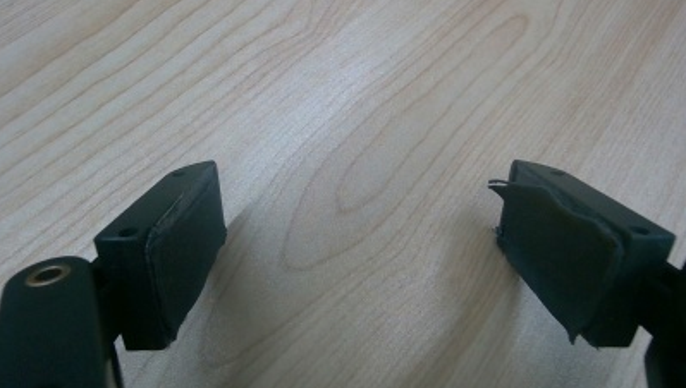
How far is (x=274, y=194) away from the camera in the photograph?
10.8cm

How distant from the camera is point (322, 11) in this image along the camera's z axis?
0.459 ft

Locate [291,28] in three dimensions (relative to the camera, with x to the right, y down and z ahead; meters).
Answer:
(-0.019, -0.061, 0.136)

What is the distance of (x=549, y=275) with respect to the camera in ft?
0.25

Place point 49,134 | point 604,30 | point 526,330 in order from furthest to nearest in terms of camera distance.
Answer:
1. point 604,30
2. point 49,134
3. point 526,330

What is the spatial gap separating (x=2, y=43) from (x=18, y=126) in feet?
0.13

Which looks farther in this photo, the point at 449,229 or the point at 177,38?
the point at 177,38

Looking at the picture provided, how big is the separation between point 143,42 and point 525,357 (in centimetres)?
15.6

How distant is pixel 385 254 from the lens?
0.333 ft

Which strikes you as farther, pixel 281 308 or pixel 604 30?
pixel 604 30

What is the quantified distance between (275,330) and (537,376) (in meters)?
0.06

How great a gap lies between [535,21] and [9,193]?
0.18 meters

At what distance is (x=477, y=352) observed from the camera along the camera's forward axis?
0.09 metres

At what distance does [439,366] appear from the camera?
0.296 ft

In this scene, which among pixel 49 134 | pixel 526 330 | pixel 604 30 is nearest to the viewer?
pixel 526 330

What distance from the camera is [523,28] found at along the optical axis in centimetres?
13.8

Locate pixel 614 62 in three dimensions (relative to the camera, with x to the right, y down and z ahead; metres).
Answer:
(0.095, -0.046, 0.131)

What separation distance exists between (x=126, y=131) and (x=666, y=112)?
0.17 metres

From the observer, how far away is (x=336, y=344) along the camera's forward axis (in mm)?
92

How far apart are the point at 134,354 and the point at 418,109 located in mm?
106

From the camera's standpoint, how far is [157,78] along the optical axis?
0.12m

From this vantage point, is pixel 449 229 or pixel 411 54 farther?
pixel 411 54

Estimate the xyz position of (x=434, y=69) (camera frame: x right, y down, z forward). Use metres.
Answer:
(0.031, -0.043, 0.129)
